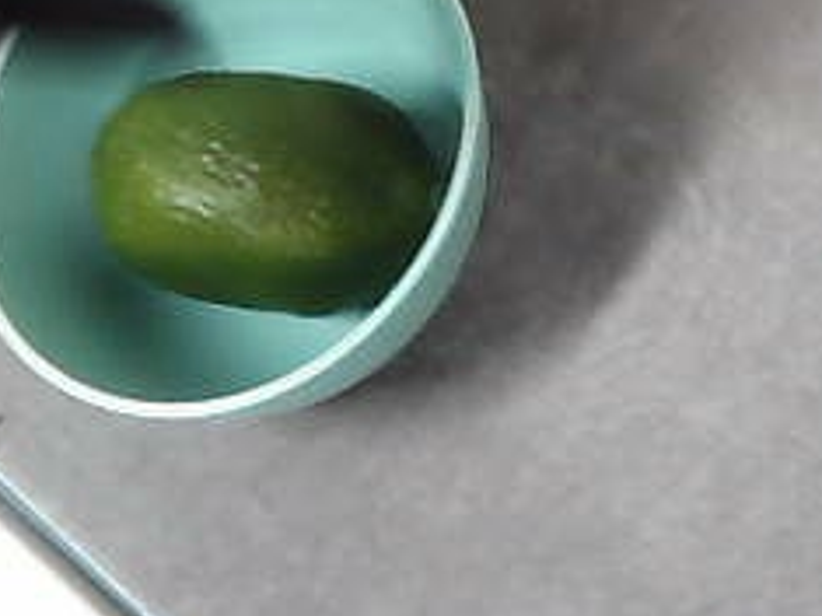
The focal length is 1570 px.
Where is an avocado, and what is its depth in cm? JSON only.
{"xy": [267, 190], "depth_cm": 33.0}
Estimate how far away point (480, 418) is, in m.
0.348
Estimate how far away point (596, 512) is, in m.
0.332
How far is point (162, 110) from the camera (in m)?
0.345
